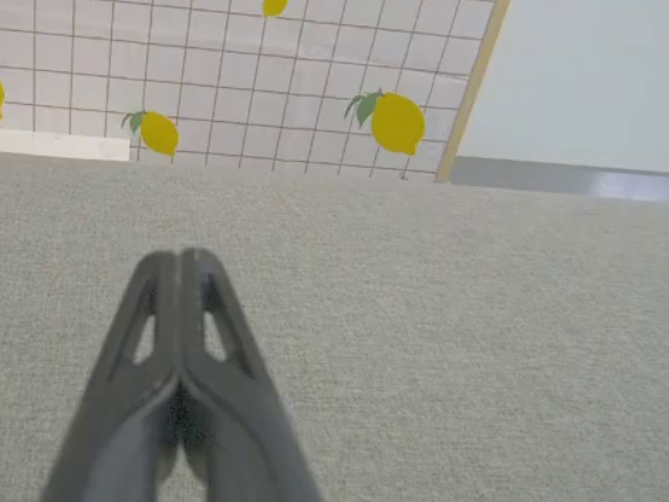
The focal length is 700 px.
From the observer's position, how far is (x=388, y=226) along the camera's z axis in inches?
17.00

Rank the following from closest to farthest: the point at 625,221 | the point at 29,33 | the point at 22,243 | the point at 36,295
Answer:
the point at 36,295 → the point at 22,243 → the point at 625,221 → the point at 29,33

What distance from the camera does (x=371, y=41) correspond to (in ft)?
3.125

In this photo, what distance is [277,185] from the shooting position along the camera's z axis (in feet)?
1.481

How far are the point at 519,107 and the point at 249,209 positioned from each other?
94.6 centimetres

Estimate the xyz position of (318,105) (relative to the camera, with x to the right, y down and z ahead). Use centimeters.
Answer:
(-2.3, -20.3, 98.6)

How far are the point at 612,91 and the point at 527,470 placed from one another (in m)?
1.132

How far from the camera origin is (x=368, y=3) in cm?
92.2

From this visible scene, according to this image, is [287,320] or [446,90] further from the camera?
[446,90]

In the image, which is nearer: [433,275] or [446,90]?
[433,275]

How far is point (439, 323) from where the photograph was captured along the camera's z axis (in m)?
0.354

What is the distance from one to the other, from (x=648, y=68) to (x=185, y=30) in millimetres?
806

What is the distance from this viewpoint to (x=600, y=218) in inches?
20.32

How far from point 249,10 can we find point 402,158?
1.058 feet

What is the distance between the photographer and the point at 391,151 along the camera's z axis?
1.055m

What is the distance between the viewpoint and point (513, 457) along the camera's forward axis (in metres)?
0.293

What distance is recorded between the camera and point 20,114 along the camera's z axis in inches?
34.62

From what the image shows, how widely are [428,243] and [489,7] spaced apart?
0.647m

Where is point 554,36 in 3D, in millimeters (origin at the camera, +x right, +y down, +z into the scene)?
(340, -344, 1208)

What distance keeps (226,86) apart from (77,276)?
662mm

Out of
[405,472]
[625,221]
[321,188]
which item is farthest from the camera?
[625,221]

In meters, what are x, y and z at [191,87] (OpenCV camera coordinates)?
(-0.191, -0.224, 0.923)
